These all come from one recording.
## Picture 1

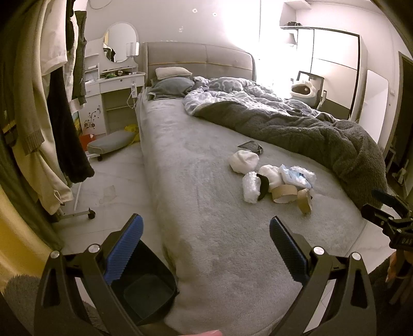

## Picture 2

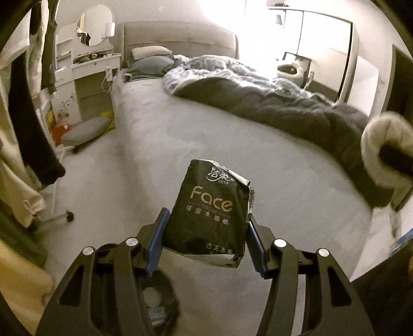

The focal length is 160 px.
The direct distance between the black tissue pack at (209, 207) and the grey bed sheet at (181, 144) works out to 24 cm.
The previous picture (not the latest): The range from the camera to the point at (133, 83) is 132 cm.
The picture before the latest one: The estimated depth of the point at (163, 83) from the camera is 120 cm.
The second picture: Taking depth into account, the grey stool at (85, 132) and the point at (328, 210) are 145 cm apart.
